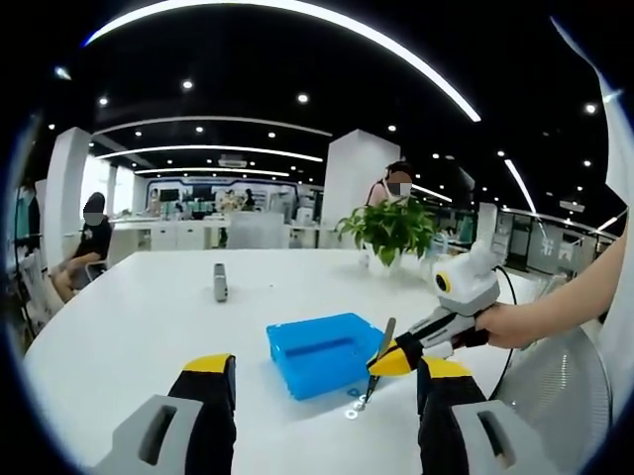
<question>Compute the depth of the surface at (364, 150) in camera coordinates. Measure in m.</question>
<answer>Depth: 2.99 metres.</answer>
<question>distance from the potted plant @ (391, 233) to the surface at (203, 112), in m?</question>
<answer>approx 3.73 metres</answer>
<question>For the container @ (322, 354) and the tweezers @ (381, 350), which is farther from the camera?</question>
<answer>The container sits farther back.</answer>
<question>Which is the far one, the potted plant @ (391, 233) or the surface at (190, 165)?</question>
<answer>The surface at (190, 165) is the farther one.</answer>
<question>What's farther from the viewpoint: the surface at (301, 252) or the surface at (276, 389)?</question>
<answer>The surface at (301, 252).</answer>
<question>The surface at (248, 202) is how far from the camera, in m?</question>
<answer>Its depth is about 4.85 metres.</answer>
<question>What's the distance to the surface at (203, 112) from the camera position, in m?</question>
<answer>Looks like 2.41 metres.</answer>
